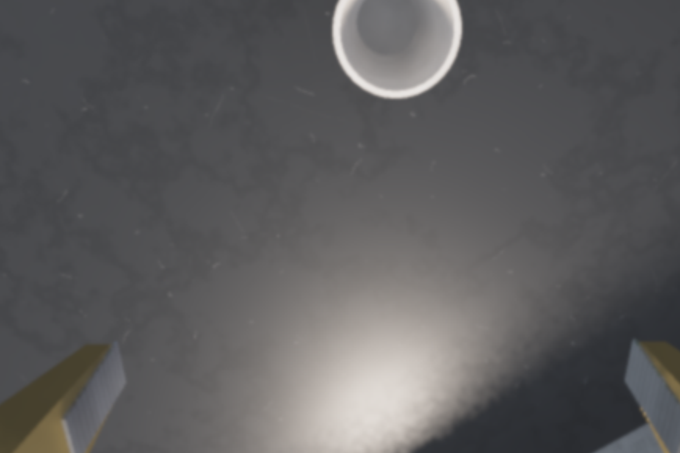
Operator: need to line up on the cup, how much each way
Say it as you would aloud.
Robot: Seventeen millimetres to the right, twenty millimetres up.
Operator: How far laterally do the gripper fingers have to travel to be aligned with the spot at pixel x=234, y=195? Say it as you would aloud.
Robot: One hundred four millimetres to the left.
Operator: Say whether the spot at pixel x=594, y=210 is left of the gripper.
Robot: No.
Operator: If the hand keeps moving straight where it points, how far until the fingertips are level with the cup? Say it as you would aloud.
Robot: Three hundred seventy-nine millimetres.
